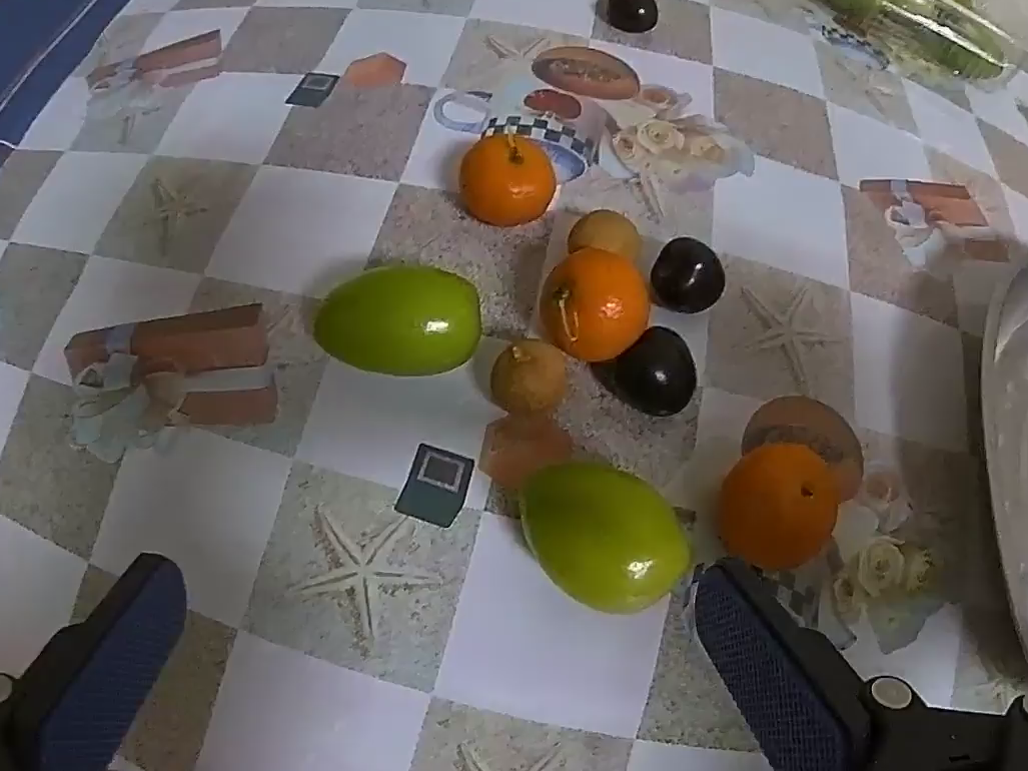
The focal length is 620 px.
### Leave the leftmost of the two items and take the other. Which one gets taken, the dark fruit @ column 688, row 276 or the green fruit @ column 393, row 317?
the dark fruit

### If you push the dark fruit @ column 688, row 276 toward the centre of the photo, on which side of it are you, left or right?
right

